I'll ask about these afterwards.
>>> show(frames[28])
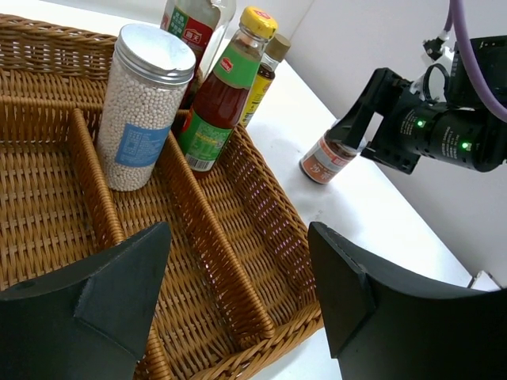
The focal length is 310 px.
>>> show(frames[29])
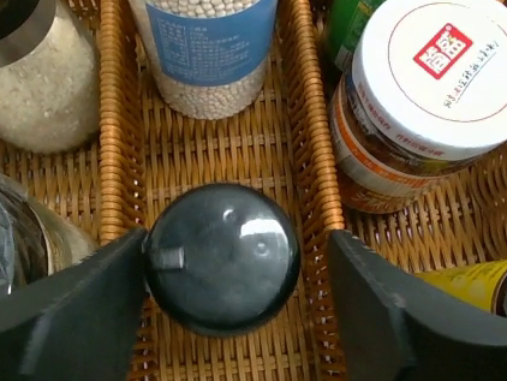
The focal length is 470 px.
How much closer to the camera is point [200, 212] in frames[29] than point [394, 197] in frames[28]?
50.9 cm

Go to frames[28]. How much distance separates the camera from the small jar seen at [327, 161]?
48.6 cm

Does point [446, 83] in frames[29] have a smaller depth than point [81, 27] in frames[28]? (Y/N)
Y

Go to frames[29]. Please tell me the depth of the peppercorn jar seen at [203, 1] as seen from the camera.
14.8 cm

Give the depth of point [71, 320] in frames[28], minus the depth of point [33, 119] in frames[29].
-12.9 cm

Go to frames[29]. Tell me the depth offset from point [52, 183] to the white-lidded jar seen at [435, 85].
-7.9 cm

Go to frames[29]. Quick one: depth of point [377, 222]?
23.6 cm

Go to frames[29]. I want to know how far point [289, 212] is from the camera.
23.4 cm

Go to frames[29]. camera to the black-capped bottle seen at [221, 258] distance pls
11.9 cm

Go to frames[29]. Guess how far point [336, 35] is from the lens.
22.0 cm

